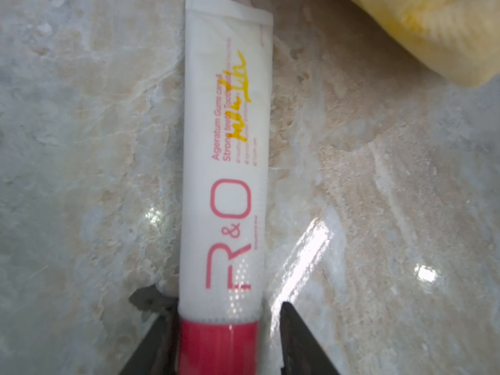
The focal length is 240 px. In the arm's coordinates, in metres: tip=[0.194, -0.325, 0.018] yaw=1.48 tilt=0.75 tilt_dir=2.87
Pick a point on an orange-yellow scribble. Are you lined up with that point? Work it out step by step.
Orange-yellow scribble: at (239, 105)
Going straight down, the gripper lands at: (231, 308)
Error right in the picture ~ 0.002 m
Error up in the picture ~ 0.077 m
Picture right, in the arm's axes = (cos(yaw), sin(yaw)) = (cos(1.48), sin(1.48)) = (0.091, 0.996)
Picture up, in the arm's axes = (-sin(yaw), cos(yaw)) = (-0.996, 0.091)
Move = error right * picture right + error up * picture up = 0.002 * (0.091, 0.996) + 0.077 * (-0.996, 0.091) = (-0.077, 0.009) m
New position = tip + move = (0.194, -0.325) + (-0.077, 0.009) = (0.117, -0.316) m
Length of the move = sqrt((-0.077)**2 + 0.009**2) = 0.078 m
Lined up (within 0.02 m)? 0.078 >= 0.02, so no
